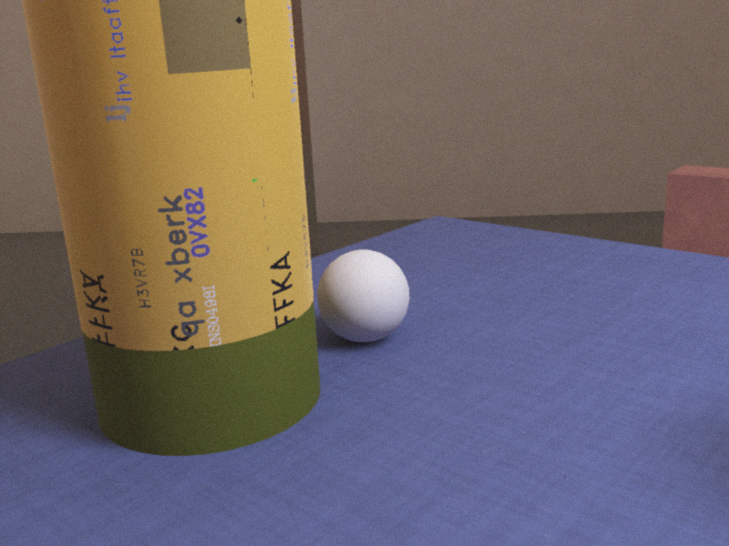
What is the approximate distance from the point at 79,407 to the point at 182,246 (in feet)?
0.34

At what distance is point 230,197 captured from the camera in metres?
0.24

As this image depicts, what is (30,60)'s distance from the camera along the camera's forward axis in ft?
11.47

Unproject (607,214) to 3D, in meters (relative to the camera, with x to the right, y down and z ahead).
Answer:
(1.153, -0.279, 3.498)

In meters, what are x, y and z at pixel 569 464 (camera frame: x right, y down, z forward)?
(0.066, 0.062, 0.239)

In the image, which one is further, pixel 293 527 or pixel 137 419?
pixel 137 419

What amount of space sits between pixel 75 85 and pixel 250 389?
113 millimetres

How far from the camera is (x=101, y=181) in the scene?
0.23 meters

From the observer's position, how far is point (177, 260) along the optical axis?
0.23 m

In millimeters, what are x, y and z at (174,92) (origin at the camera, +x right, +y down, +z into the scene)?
(-57, -54, 220)

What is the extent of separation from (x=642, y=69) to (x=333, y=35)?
1408mm

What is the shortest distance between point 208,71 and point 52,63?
49 millimetres

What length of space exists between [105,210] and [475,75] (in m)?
3.32

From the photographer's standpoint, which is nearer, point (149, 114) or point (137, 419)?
point (149, 114)

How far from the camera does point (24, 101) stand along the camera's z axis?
3.56 m

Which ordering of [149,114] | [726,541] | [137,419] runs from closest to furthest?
[726,541], [149,114], [137,419]

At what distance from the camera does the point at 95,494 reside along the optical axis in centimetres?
23.7

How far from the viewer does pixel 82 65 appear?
21.9cm

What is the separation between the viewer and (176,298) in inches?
9.41

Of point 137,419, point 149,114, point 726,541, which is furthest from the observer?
point 137,419

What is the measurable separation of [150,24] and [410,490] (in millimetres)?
161

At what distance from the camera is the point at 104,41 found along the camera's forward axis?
0.21 meters
